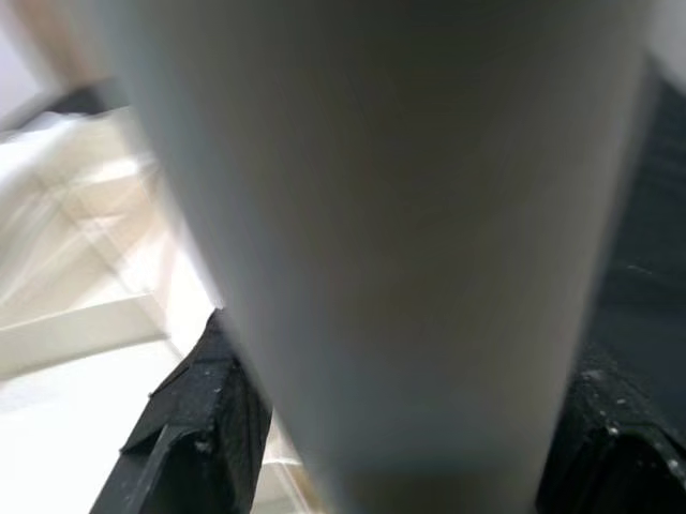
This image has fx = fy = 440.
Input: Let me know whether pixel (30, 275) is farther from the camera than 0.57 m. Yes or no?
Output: no
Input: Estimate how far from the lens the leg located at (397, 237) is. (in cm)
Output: 4.7 cm
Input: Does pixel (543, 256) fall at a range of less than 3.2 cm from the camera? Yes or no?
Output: no
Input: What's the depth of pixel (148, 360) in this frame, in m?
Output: 0.244 m
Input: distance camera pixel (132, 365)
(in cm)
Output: 24.4 cm
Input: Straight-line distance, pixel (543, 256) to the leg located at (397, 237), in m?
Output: 0.017 m
